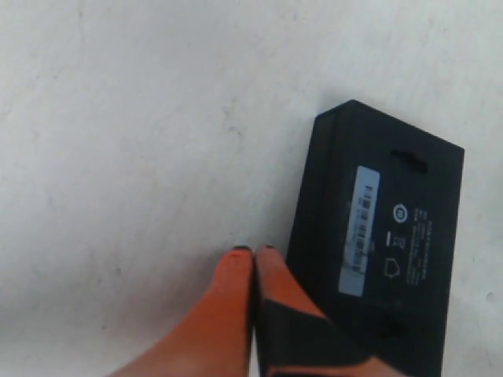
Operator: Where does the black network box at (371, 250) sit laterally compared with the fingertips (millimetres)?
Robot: 36 mm right.
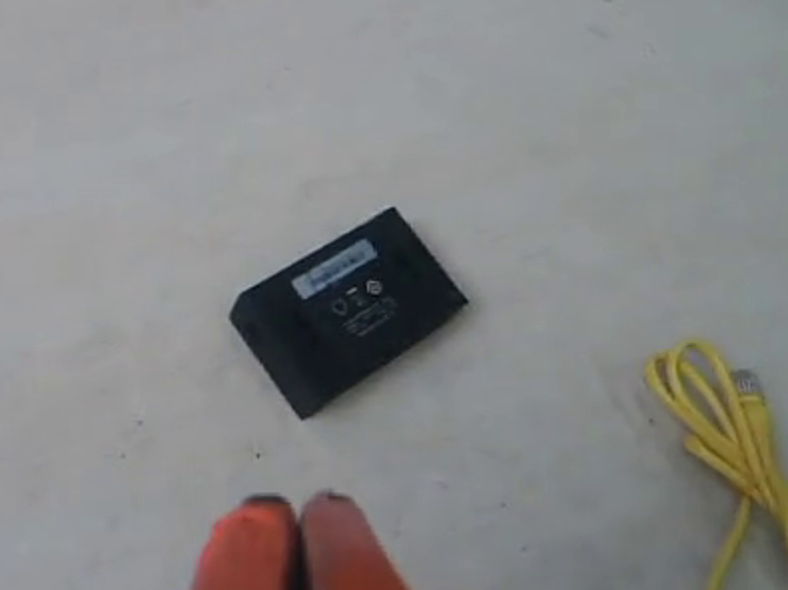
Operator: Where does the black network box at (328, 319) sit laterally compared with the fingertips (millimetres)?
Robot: 14 mm right.
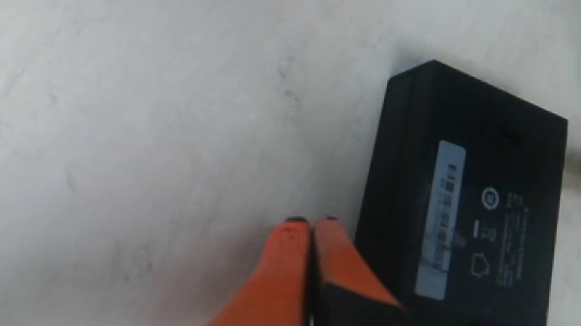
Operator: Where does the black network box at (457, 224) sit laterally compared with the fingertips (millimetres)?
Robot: 38 mm right.
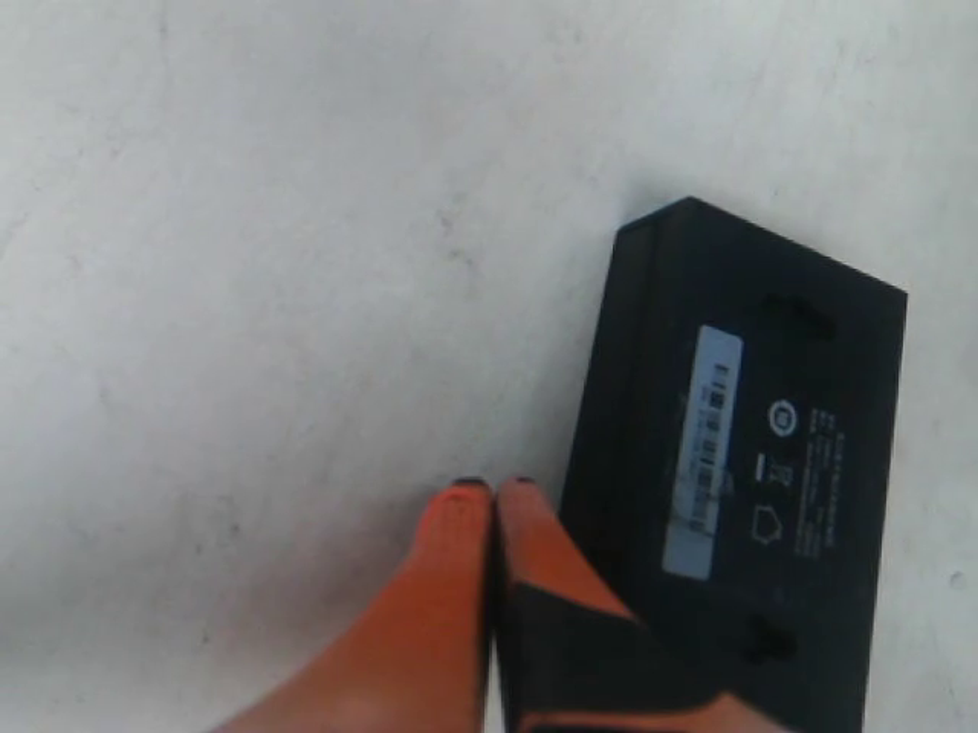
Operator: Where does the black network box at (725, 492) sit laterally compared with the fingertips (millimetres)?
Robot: 36 mm right.
